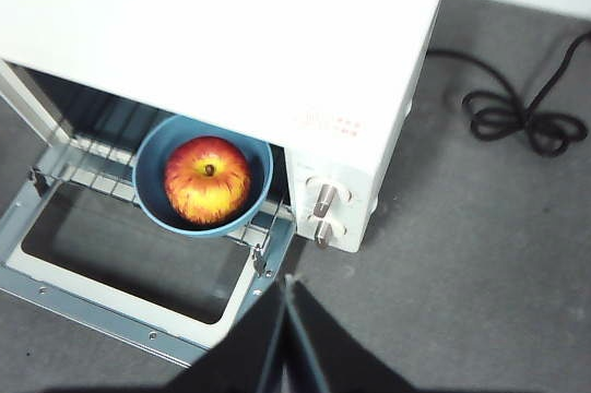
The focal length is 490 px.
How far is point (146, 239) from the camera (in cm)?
54.0
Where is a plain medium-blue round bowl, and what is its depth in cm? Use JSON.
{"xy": [174, 131], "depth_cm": 43.9}
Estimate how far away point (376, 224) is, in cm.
53.8
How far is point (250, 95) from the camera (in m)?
0.36
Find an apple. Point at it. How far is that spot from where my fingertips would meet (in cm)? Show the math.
Where the fingertips would meet: pixel (288, 293), depth ≈ 13.4 cm
Apple: pixel (208, 171), depth ≈ 40.3 cm
Ahead = object depth - fingertip depth = 40.3 - 13.4 = 26.9 cm
Right of the fingertips ≈ -6.6 cm
Down from the fingertips ≈ -4.7 cm
Total distance = √(ahead² + right² + down²) = √(26.9² + (-6.6)² + (-4.7)²) = 28.1 cm
